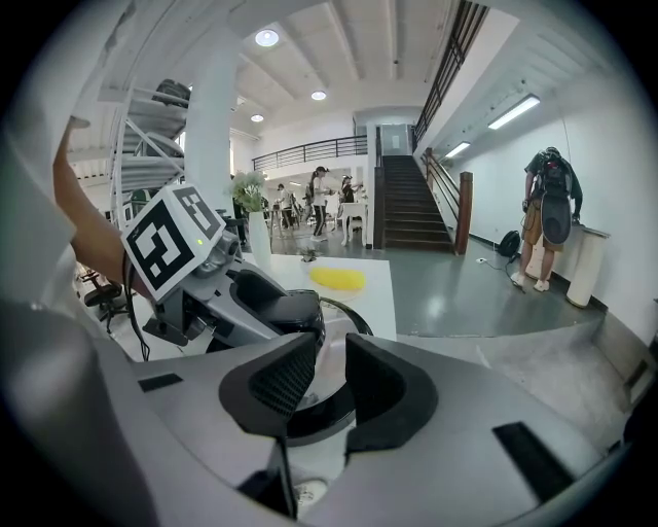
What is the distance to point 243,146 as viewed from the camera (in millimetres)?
5812

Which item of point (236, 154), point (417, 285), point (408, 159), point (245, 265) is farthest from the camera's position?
point (236, 154)

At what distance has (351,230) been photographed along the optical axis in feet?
10.13

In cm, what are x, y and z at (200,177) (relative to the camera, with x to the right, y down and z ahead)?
(-81.4, -49.9, 74.4)

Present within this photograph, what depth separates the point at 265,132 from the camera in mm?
6006

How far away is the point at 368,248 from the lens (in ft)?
8.48

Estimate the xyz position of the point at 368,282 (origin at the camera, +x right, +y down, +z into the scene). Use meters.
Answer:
(0.107, 0.072, 0.431)

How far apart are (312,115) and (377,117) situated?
293.7 centimetres

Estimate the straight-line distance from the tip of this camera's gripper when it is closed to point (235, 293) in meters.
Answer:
0.10

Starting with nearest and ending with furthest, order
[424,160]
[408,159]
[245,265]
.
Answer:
[245,265], [424,160], [408,159]

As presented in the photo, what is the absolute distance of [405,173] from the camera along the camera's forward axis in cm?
408.8

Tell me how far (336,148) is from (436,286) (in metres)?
6.70

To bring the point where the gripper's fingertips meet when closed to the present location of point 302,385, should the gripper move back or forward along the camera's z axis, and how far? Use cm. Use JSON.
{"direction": "back", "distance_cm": 2.7}

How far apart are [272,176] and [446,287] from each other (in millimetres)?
7766

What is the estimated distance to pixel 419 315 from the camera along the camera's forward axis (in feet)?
3.33

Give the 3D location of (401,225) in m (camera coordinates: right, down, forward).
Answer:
(1.321, -0.585, 2.741)

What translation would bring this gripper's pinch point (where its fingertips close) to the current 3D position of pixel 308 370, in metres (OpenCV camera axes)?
(-0.007, 0.021, -0.018)

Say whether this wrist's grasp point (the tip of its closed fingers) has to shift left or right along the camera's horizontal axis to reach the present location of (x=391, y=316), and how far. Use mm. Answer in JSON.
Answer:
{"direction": "right", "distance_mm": 127}

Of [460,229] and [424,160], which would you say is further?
[424,160]

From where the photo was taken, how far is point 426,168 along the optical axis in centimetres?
355.2

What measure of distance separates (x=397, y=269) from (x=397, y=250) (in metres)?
0.71

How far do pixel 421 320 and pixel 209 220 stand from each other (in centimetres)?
122.3

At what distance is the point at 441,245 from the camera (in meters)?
2.27

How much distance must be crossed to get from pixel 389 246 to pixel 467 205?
4.642 feet

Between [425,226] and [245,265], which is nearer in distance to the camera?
[245,265]

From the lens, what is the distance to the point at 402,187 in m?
3.58

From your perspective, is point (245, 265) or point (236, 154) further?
point (236, 154)
